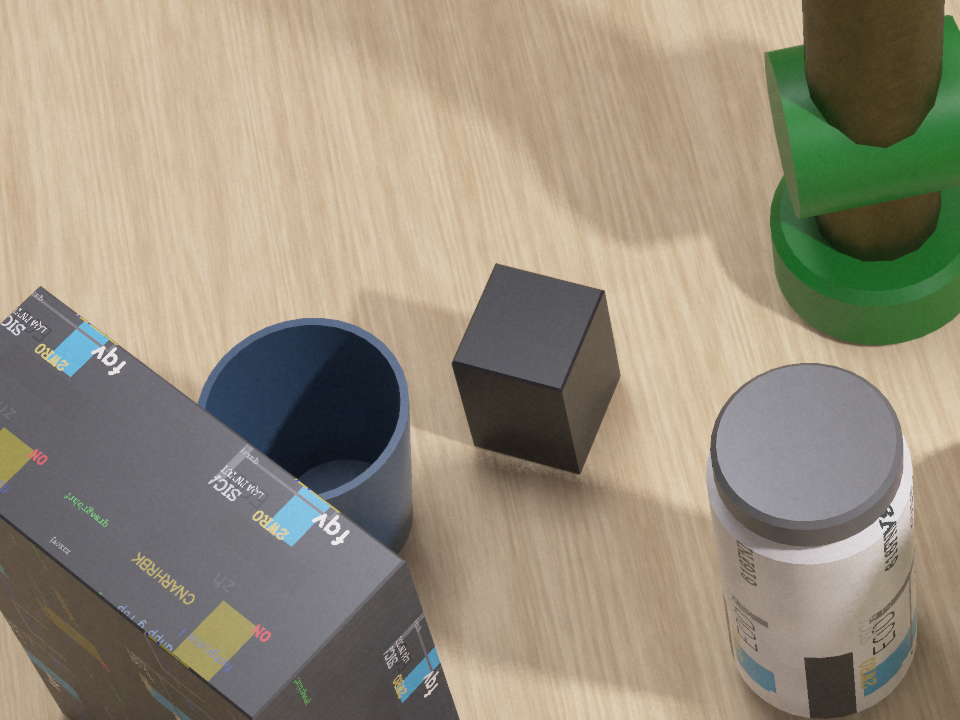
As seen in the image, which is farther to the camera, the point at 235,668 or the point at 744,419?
the point at 744,419

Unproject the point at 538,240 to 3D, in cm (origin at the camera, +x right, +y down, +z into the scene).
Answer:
(2.3, -4.6, 116.2)

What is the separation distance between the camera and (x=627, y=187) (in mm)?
1170

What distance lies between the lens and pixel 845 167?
1.03m

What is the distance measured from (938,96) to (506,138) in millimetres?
218

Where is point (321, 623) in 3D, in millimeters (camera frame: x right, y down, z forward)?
(-45, 75, 854)

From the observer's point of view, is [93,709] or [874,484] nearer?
[874,484]

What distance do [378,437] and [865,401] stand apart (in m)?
0.22

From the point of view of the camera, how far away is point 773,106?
1.07m

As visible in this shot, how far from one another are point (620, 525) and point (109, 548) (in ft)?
0.88

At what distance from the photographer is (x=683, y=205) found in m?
1.16

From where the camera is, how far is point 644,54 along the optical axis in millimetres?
1202

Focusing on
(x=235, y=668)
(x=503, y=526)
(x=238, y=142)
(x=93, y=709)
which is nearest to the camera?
(x=235, y=668)

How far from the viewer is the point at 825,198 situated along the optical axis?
1042 mm

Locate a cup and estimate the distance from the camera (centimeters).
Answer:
(325,416), 109.9 centimeters

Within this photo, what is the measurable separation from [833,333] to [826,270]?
30mm

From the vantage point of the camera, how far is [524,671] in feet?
3.50

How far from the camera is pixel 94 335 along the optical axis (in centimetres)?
91.6
